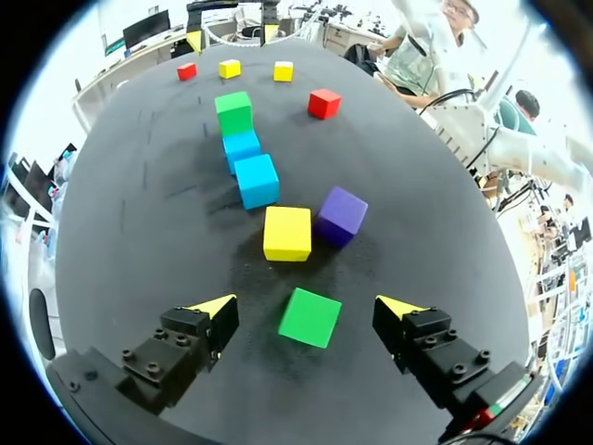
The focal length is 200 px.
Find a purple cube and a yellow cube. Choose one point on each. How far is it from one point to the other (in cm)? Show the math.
Purple cube: pixel (342, 216), depth ≈ 13.7 cm
Yellow cube: pixel (288, 233), depth ≈ 12.6 cm
Difference in the image plane ≈ 3.9 cm
Depth difference = 13.7 − 12.6 = 1.1 cm
Distance = √(difference in the image plane² + depth difference²) = √(3.9² + 1.1²) = 4.1 cm
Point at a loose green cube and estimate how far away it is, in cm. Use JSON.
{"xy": [310, 318], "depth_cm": 10.6}
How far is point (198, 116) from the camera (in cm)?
20.8
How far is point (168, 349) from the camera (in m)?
0.045
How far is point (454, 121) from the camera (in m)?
0.397
